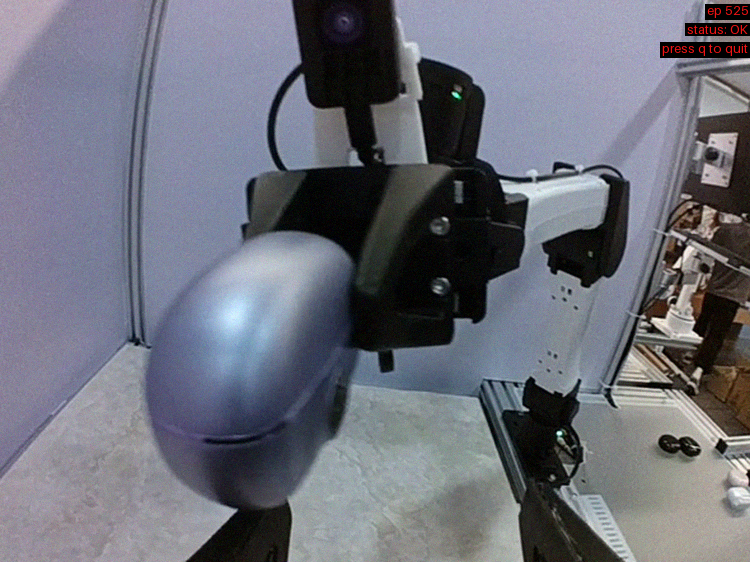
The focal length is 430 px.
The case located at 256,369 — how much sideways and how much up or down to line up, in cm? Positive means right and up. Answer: (-2.1, 5.2)
